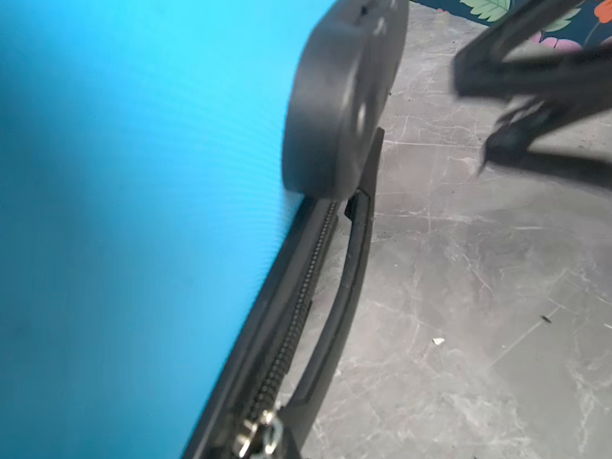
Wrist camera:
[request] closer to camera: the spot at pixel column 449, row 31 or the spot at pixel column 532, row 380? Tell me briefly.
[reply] Pretty sure it's the spot at pixel column 532, row 380.
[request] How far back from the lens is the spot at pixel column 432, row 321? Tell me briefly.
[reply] It's roughly 0.222m from the lens.
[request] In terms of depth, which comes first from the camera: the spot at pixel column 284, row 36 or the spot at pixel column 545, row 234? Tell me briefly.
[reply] The spot at pixel column 284, row 36 is closer to the camera.
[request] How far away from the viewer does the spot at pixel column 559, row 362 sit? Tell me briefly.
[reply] About 0.208m.
